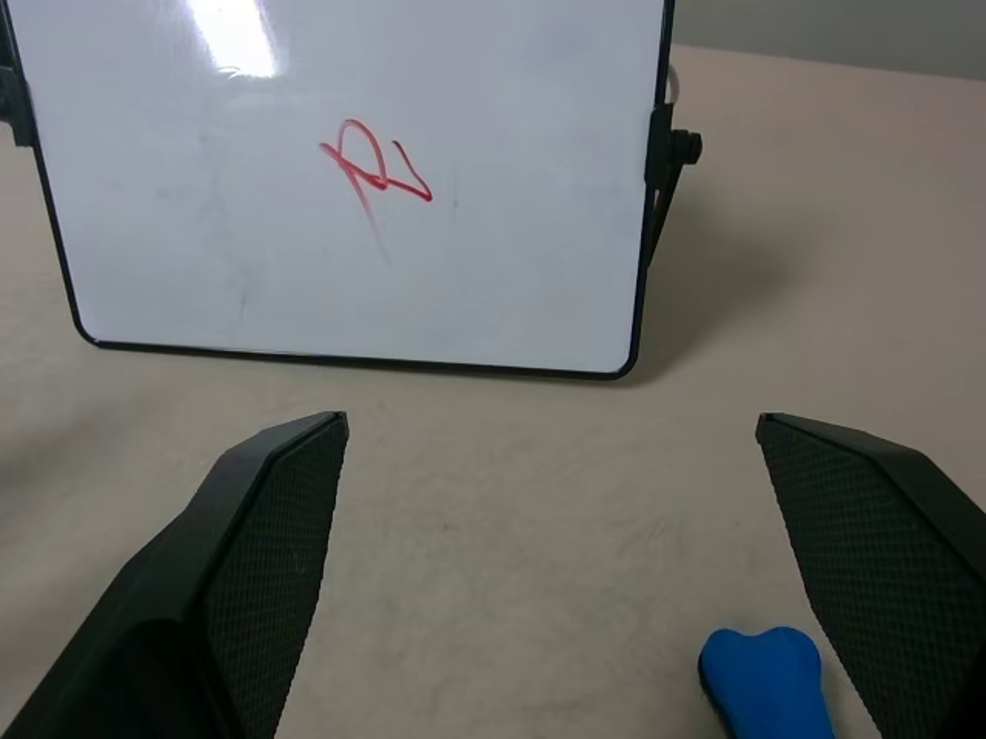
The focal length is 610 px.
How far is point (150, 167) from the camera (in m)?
0.279
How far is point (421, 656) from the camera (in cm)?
20.4
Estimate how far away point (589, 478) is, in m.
0.258
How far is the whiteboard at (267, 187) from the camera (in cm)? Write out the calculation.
Physical size ≈ 27.9 cm
Edge pixels: (48, 187), (644, 187)
Size in the image = 644 − 48 = 596 px
Depth = focal length × physical size / size in the image = 610 × 27.9 / 596 = 28.6 cm
